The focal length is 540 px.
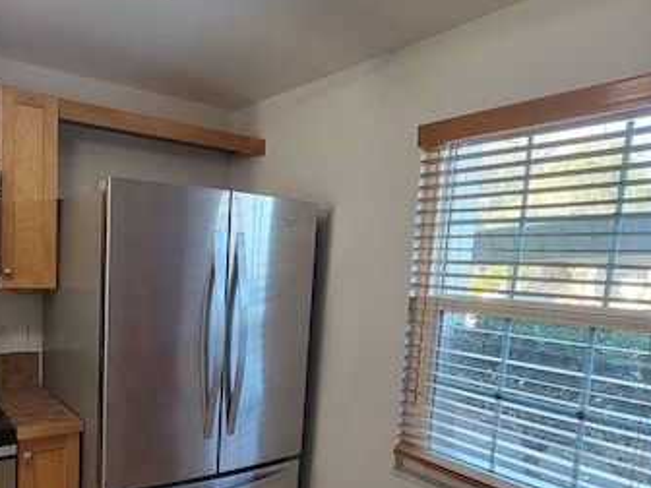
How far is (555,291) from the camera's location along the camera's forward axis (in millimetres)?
1740

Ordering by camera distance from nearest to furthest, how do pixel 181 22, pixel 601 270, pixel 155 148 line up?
pixel 601 270 < pixel 181 22 < pixel 155 148

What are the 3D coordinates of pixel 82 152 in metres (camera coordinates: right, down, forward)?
(-1.15, -0.43, 2.47)

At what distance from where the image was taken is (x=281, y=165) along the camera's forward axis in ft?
8.93

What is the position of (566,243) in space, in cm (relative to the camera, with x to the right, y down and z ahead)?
(68, 2, 174)

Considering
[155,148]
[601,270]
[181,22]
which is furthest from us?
[155,148]

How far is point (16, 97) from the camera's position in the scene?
77.8 inches

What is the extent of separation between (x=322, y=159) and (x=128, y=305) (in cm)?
114

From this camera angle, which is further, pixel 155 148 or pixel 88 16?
pixel 155 148

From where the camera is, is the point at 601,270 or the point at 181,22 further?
the point at 181,22

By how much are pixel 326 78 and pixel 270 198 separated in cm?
69

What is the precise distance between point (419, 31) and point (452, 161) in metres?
0.47

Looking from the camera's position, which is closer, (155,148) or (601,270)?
(601,270)

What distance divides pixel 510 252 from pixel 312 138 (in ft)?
3.54

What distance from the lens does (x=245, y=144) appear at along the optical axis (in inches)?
108

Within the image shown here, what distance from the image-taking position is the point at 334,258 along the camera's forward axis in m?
2.40

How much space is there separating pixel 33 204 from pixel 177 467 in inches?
45.6

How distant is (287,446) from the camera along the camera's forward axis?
2.25 m

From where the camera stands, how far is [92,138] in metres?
2.50

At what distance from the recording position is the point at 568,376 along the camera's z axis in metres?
1.69

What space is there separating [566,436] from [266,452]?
1102 mm

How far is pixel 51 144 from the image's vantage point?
2055 mm

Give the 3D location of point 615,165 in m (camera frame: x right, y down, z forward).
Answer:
(0.76, -0.19, 1.66)
